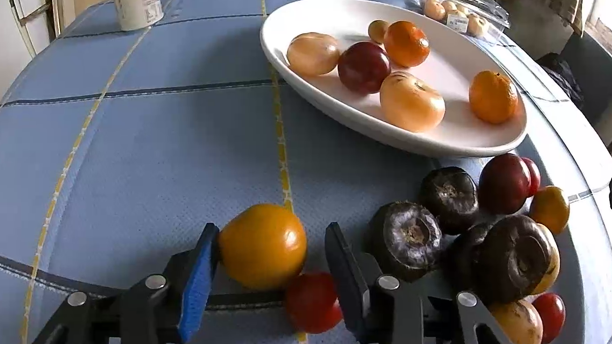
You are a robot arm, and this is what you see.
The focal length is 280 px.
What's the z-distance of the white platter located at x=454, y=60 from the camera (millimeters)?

258 millimeters from the camera.

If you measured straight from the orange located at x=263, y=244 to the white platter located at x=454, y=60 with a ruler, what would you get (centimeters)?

Best guess: 30.7 centimeters.

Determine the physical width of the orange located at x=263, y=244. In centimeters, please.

Close to 3.5 centimeters.

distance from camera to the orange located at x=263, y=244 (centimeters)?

10.1 centimeters from the camera.

